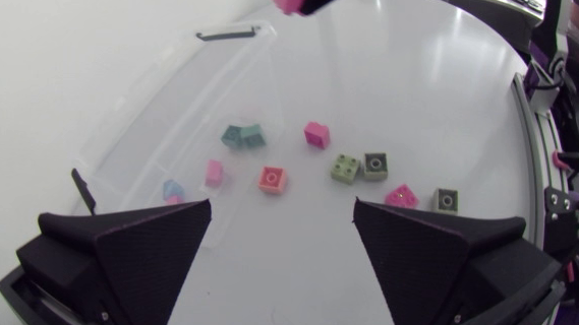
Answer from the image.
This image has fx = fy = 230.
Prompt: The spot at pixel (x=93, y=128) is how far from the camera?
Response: Approx. 16.8 inches

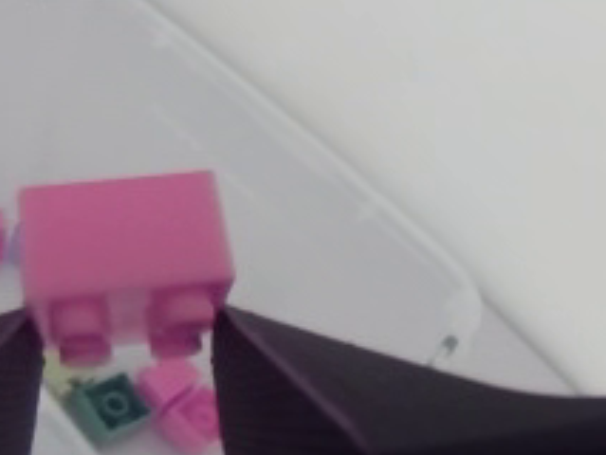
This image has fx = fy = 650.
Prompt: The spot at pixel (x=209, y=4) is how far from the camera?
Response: Approx. 26.8 inches

